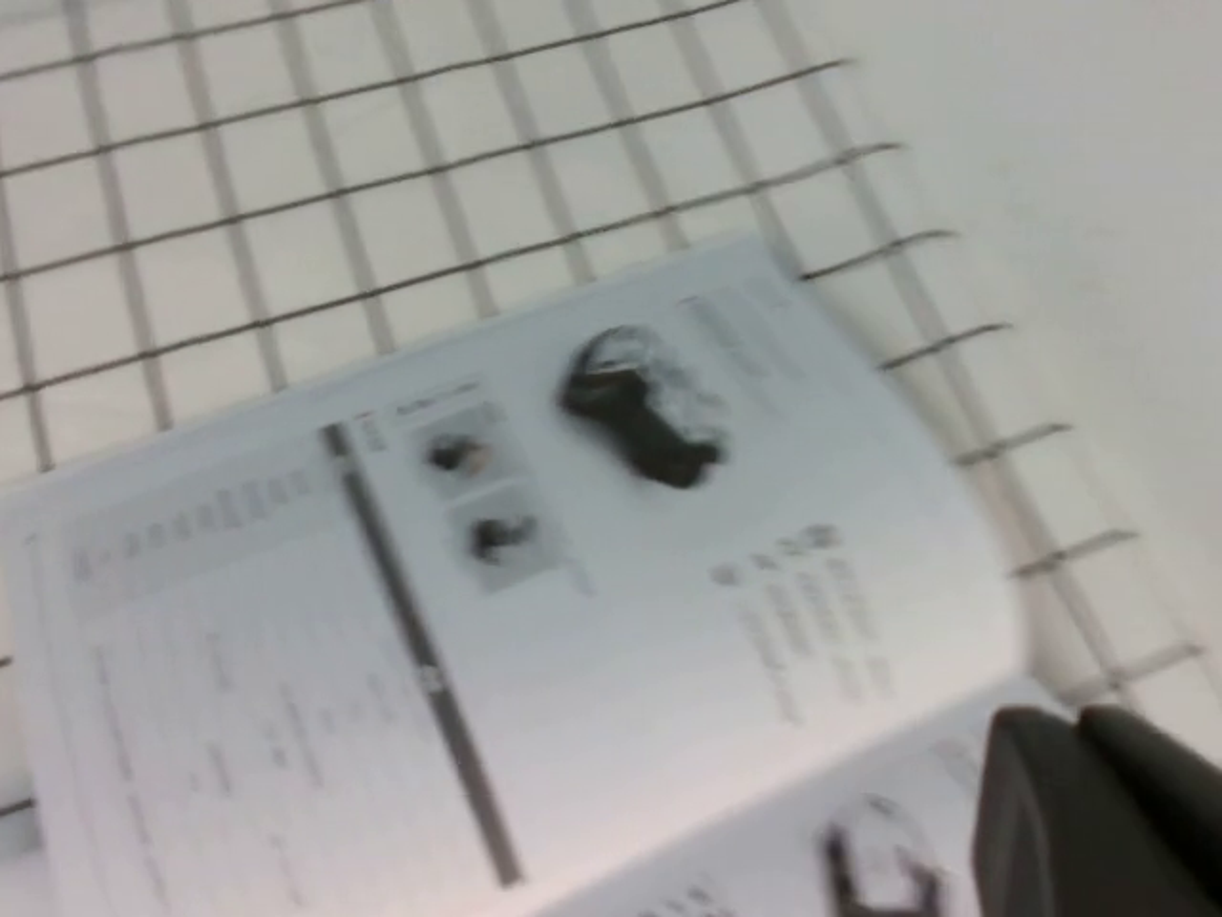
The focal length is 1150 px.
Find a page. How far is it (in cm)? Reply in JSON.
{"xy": [375, 644], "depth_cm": 35.1}
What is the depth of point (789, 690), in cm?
36.4
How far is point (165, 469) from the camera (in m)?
0.395
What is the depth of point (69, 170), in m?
0.461
